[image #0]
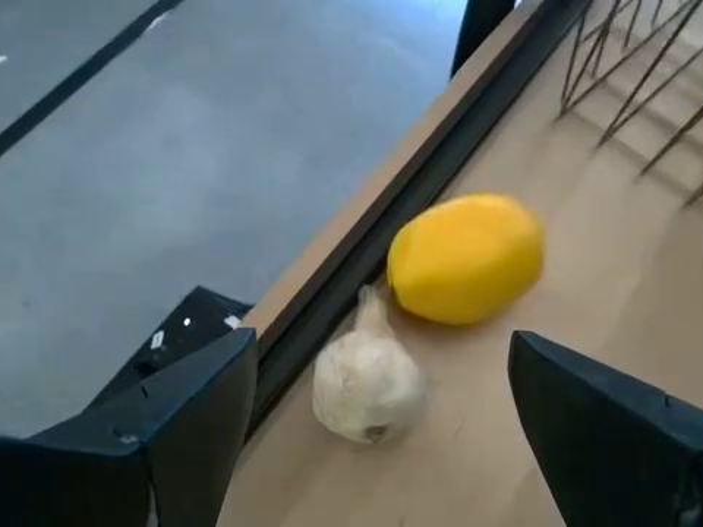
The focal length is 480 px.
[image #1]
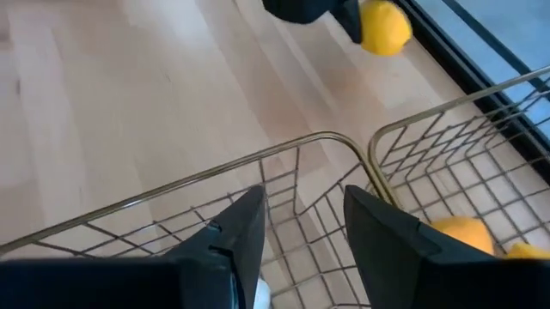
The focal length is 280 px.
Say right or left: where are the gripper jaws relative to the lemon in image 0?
Left

